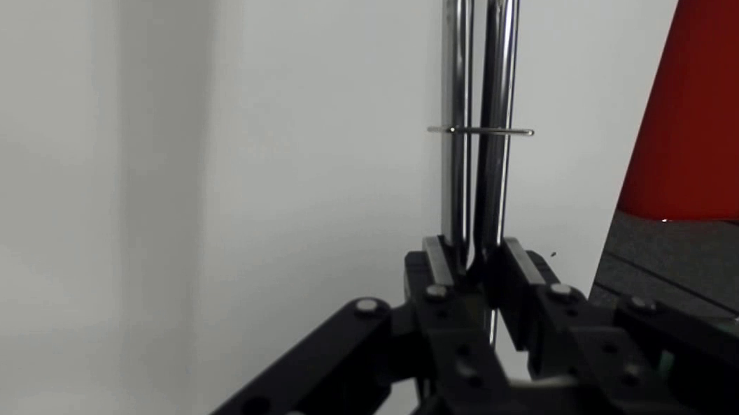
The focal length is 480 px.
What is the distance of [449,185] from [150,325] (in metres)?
0.15

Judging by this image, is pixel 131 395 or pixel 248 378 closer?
pixel 131 395

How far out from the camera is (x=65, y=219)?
197 mm

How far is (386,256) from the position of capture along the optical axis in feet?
0.86

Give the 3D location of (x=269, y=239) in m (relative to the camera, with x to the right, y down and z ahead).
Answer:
(-0.048, 0.016, 0.233)

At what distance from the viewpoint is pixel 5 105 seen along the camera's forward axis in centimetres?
17.8

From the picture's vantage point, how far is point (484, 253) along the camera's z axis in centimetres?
16.3

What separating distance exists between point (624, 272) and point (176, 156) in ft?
5.58

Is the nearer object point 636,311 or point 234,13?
point 636,311

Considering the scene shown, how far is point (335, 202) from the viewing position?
0.24 metres

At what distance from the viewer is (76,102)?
0.19 m

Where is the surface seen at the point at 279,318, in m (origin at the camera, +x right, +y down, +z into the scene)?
(-0.046, 0.058, 0.248)

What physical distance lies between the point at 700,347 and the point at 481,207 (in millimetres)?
74

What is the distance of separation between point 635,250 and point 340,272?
5.330 ft

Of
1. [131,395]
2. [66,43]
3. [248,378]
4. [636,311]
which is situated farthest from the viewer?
[248,378]

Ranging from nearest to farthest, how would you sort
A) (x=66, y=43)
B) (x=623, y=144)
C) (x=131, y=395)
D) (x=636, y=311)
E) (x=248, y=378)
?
(x=636, y=311) < (x=66, y=43) < (x=131, y=395) < (x=248, y=378) < (x=623, y=144)

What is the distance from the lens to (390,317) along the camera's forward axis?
0.396 feet

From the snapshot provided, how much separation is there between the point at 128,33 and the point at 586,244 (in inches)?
11.47

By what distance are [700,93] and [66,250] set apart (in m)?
0.91

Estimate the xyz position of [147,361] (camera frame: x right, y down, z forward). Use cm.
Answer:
(-10.5, 7.3, 22.8)

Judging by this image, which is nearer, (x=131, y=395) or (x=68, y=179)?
(x=68, y=179)

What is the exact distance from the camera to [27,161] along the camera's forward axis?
0.610ft

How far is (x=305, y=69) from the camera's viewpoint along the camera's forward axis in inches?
8.48
